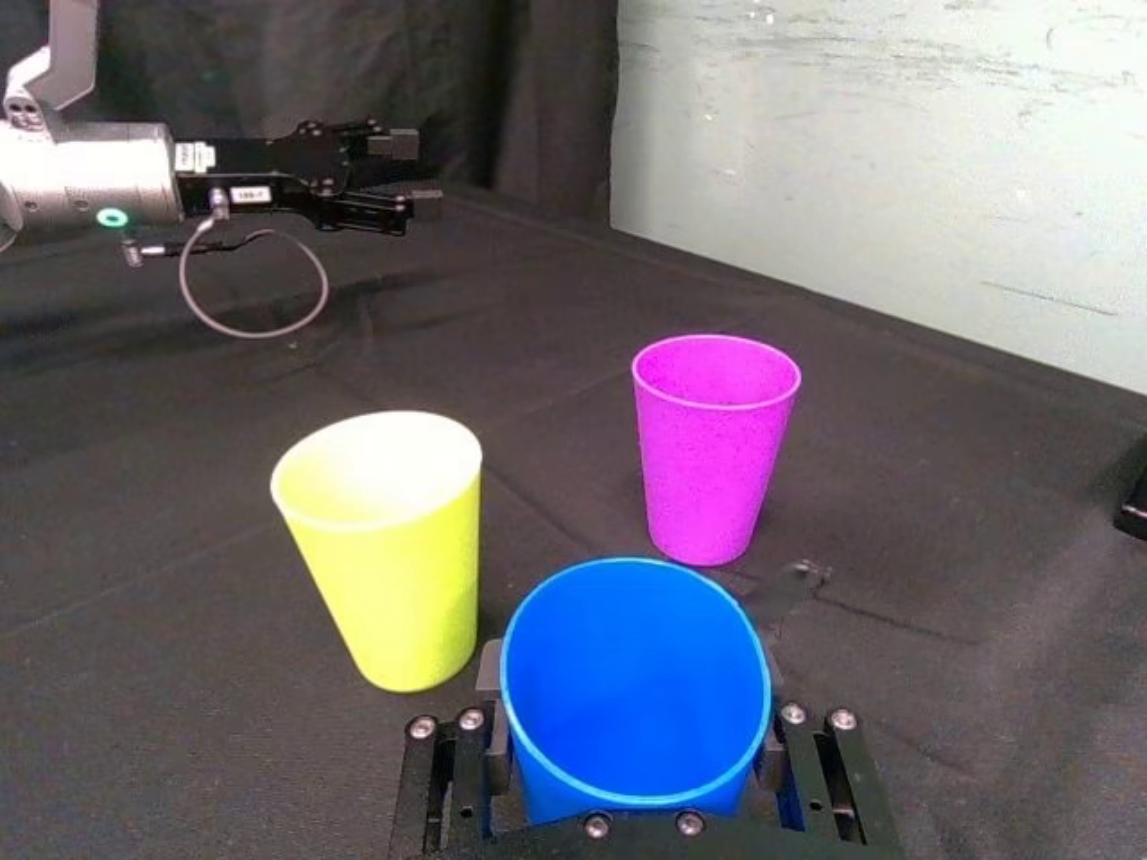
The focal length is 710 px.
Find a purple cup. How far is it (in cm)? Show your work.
Location: (687, 375)
Opposite edges: (715, 335), (715, 565)
Apparent size = 565 - 335 = 230 px
Physical size ~ 9.6 cm
Depth = focal length * physical size / apparent size = 710 * 9.6 / 230 = 29.6 cm
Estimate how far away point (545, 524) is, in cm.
32.1
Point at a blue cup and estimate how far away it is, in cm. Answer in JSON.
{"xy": [635, 672], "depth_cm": 18.4}
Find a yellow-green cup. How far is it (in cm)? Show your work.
Location: (377, 493)
Opposite edges: (370, 681), (377, 412)
Apparent size = sqrt((377 - 370)**2 + (681 - 412)**2) = 269 px
Physical size ~ 9.2 cm
Depth = focal length * physical size / apparent size = 710 * 9.2 / 269 = 24.3 cm
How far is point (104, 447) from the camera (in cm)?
38.5
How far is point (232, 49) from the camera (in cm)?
75.0
